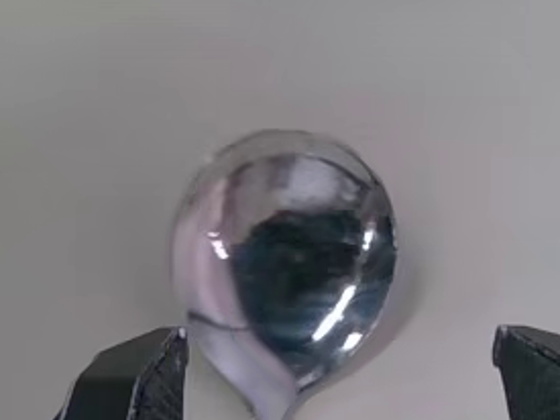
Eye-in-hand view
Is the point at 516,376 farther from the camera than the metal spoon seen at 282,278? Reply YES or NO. NO
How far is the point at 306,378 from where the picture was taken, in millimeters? It's about 150 mm away.
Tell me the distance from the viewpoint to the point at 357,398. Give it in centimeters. About 15.2 cm.
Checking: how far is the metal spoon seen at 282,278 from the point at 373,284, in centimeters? About 1.8 cm apart.
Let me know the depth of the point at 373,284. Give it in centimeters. 15.7 cm from the camera.
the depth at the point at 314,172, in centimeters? Its depth is about 15.9 cm.
